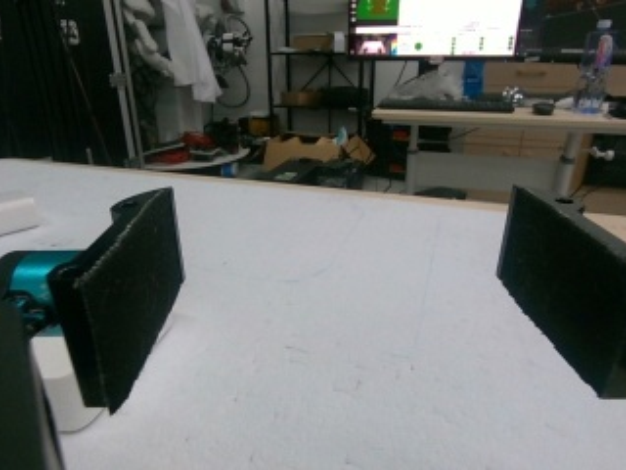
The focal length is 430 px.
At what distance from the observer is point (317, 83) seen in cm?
347.7

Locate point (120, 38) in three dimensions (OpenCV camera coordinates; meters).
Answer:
(-1.066, -1.087, 2.315)

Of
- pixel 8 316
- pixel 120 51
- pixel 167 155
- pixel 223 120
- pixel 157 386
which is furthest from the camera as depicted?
pixel 223 120

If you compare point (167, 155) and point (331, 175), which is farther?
point (167, 155)

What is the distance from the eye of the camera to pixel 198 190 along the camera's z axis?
0.486 m

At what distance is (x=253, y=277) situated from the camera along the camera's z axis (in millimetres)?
302

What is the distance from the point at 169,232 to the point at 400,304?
0.189 metres

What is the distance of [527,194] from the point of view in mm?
103

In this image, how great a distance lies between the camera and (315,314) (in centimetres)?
25.9

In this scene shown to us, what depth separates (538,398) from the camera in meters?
0.196

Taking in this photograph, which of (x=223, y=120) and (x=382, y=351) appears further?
(x=223, y=120)

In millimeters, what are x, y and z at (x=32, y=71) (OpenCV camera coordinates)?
(-1004, -585, 1490)

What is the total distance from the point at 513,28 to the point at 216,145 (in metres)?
2.185

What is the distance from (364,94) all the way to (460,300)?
3010mm

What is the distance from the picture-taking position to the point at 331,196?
464 mm

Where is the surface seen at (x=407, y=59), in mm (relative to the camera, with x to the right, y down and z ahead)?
(361, -668, 1620)

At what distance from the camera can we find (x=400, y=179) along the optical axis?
2.972 meters

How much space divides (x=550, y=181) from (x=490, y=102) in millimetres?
532

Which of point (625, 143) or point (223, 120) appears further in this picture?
point (223, 120)

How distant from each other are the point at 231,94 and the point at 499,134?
226.2 cm

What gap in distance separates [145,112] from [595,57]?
2590mm

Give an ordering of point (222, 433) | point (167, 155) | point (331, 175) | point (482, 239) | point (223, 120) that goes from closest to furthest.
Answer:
point (222, 433) < point (482, 239) < point (331, 175) < point (167, 155) < point (223, 120)

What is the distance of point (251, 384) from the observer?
0.203 metres
